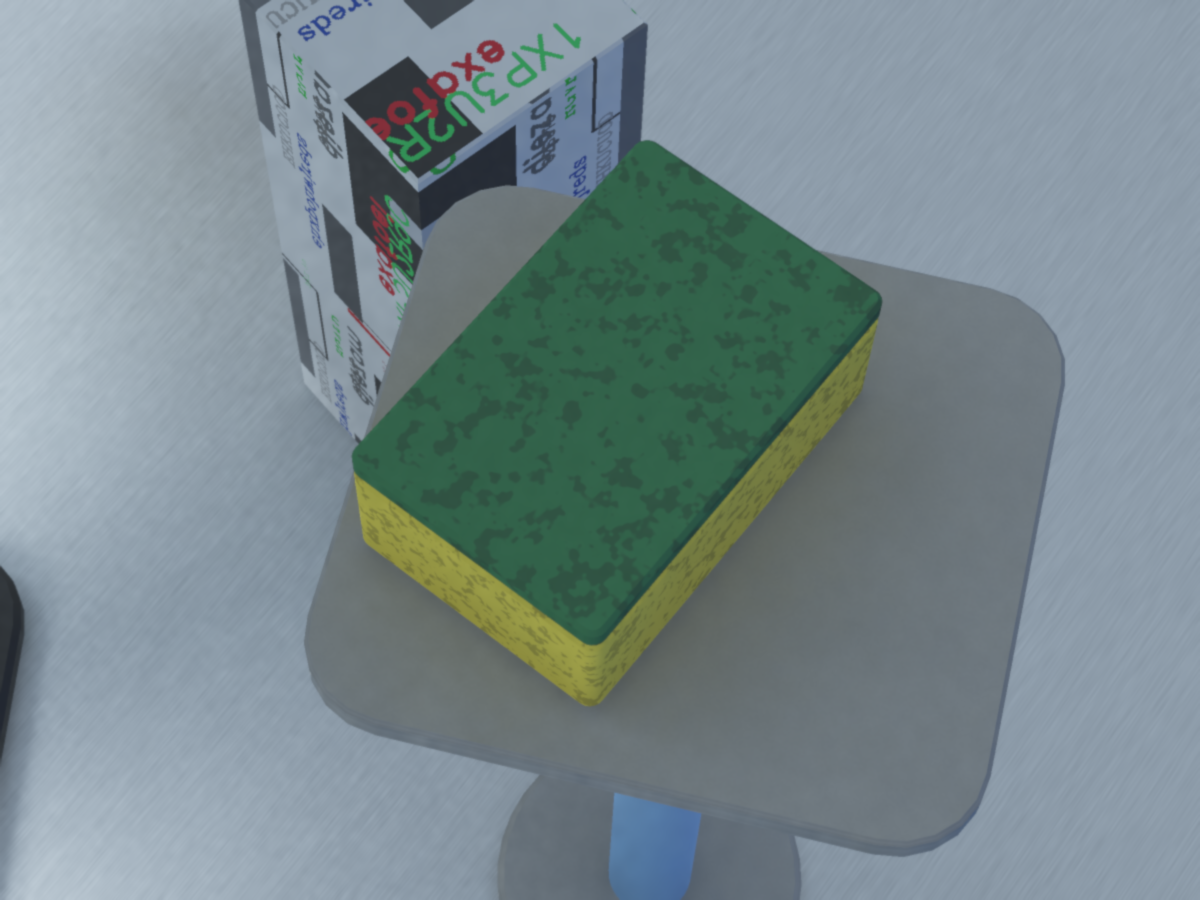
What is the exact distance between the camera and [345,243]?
0.72 metres

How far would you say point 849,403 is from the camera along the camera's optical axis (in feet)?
1.80

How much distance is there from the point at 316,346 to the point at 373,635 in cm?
29.1

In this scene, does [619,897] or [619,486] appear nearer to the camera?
[619,486]

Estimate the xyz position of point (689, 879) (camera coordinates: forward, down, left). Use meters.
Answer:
(0.764, 0.122, -0.025)

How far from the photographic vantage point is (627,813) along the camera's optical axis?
0.70 metres

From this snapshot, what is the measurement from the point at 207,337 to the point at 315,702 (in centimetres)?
12.9

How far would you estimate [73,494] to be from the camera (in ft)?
2.72

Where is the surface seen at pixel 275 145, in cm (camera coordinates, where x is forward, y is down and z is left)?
(71.3, -8.1, 8.6)

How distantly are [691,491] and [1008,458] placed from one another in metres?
0.08

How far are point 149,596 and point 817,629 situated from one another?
0.34 metres

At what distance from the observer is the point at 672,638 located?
52.8 centimetres

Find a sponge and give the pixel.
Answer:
[615,419]

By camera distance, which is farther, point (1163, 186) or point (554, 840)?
point (1163, 186)

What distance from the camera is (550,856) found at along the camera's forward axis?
0.77 m

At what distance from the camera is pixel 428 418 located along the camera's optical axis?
1.657 ft

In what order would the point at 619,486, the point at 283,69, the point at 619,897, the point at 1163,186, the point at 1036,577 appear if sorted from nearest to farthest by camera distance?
the point at 619,486, the point at 283,69, the point at 619,897, the point at 1036,577, the point at 1163,186

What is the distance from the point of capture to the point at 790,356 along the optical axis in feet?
1.68
